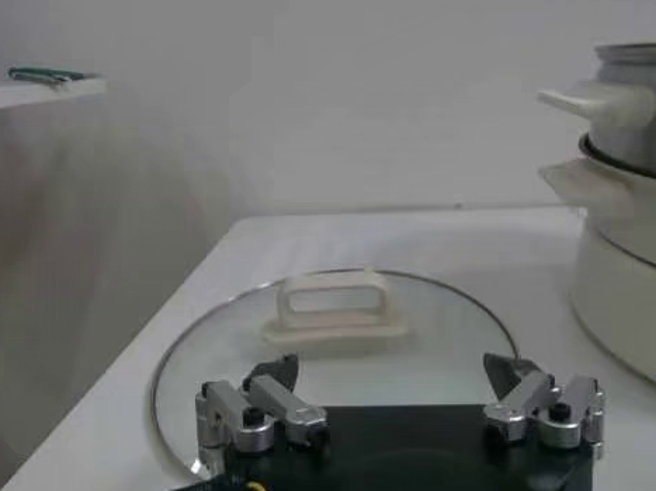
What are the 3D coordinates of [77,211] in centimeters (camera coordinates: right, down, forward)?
(-39.0, -5.4, 75.9)

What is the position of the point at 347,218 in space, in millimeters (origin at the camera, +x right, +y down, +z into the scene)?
(30, -39, 669)

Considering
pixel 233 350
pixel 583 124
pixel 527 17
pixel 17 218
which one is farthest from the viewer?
pixel 17 218

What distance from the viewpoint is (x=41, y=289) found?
2.732 ft

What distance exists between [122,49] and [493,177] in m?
0.538

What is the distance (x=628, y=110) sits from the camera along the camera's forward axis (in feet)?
0.845

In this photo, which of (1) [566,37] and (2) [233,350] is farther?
(1) [566,37]

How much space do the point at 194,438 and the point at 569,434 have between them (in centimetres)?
24.3

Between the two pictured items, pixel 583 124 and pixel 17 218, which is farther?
pixel 17 218

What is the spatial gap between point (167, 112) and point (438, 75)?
1.247 feet

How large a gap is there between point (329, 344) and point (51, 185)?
23.07 inches

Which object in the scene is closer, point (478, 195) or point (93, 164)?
point (478, 195)

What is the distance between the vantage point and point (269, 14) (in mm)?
601

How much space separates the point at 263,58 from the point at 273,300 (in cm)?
34.4

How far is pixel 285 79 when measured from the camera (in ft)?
2.073

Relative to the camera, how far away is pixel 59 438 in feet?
1.066

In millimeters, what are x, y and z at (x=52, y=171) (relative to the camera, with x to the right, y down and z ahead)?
(-415, -111, 736)

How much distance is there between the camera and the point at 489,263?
503 mm

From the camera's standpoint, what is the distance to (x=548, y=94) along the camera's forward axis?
31.8 cm

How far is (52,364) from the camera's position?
90.3cm

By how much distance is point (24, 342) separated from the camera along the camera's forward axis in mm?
889

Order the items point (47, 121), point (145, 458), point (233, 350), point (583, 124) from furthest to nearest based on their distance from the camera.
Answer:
point (47, 121) > point (583, 124) > point (233, 350) > point (145, 458)

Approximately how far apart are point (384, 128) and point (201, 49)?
26.4 centimetres
